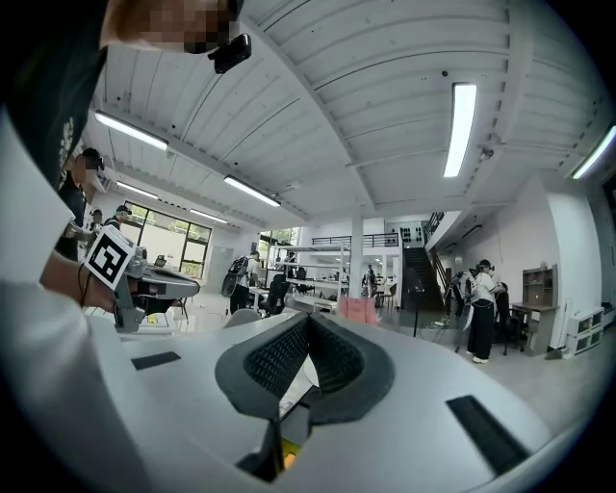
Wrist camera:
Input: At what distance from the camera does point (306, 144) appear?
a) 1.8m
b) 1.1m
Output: a)
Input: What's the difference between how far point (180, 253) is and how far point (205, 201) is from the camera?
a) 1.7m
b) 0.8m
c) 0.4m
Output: b)
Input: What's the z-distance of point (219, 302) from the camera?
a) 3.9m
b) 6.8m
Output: a)
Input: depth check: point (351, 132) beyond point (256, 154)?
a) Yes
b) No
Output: b)
